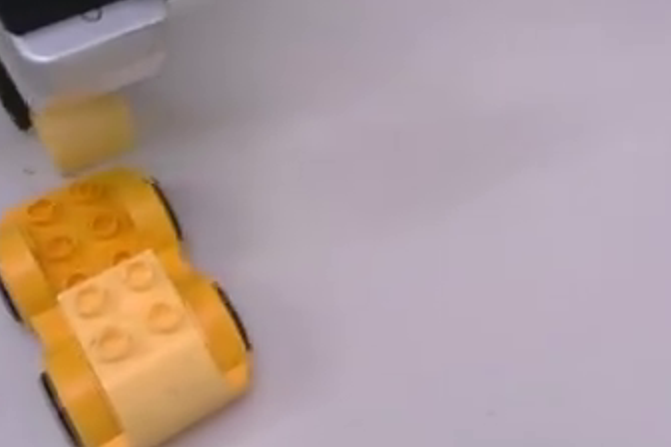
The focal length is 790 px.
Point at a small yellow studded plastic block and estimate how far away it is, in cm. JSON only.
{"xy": [142, 342], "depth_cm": 22.8}
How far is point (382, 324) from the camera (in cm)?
27.9
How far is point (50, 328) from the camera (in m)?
0.241
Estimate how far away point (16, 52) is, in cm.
19.5
